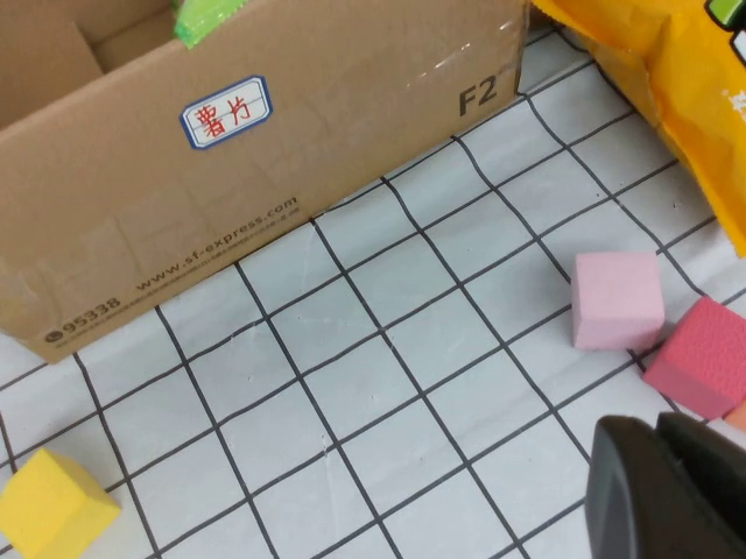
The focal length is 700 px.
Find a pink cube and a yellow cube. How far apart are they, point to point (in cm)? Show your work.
Pink cube: at (618, 301), depth ≈ 32.9 cm
Yellow cube: at (53, 502), depth ≈ 31.5 cm
Offset across the image ≈ 27.1 cm
Depth offset = 32.9 − 31.5 = 1.4 cm
Straight-line distance = √(offset across the image² + depth offset²) = √(27.1² + 1.4²) = 27.1 cm
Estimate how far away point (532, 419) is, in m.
0.343
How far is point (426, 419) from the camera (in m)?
0.349
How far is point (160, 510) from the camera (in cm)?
34.5
